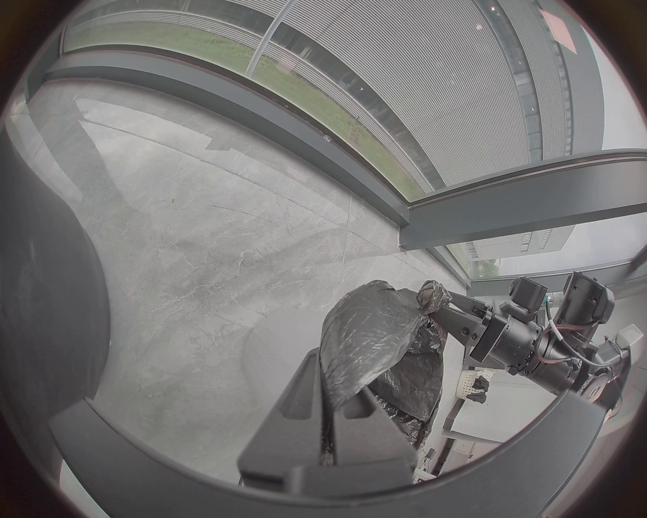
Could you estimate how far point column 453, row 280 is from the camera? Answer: Estimated at 1033 millimeters.
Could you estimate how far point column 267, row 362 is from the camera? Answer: Estimated at 283 millimeters.
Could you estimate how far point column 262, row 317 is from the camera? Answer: Estimated at 289 millimeters.
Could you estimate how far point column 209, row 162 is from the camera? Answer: Estimated at 249 millimeters.
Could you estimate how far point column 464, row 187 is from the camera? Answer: Estimated at 425 millimeters.
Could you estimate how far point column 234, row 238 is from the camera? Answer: Estimated at 273 millimeters.
